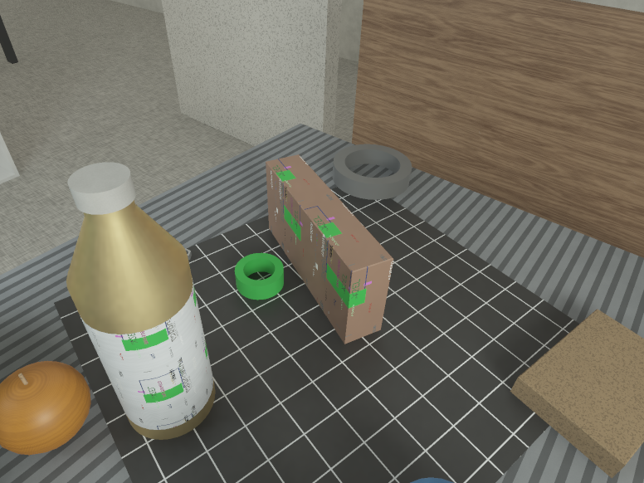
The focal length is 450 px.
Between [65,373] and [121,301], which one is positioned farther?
[65,373]

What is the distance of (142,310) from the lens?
0.834 feet

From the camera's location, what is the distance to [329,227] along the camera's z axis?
39.7cm

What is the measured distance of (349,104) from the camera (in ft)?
7.758

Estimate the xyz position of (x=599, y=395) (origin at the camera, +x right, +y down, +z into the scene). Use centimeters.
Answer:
(21.9, 12.1, 35.7)

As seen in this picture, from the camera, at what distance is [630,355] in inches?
15.27

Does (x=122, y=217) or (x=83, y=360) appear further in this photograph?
(x=83, y=360)

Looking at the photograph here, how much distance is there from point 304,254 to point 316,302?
0.164 ft

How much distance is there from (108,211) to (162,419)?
6.69 inches

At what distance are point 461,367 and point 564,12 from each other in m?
0.508

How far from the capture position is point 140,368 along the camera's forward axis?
0.283 metres

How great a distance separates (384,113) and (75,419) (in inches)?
28.34

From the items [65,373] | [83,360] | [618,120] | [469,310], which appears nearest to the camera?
[65,373]

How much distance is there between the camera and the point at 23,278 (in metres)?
0.466

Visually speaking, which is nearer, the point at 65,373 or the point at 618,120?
the point at 65,373

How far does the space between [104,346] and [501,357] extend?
1.069 ft

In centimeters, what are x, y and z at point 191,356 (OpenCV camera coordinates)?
(-8.8, 7.7, 30.6)

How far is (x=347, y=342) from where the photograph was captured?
414 mm

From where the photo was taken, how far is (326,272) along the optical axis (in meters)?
0.406

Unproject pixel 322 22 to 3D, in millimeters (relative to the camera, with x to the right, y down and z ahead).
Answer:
(2, -701, 1452)

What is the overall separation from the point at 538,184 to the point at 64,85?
99.69 inches

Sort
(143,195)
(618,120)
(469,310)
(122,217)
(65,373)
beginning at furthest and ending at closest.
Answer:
(143,195), (618,120), (469,310), (65,373), (122,217)

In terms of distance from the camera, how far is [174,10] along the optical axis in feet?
6.119
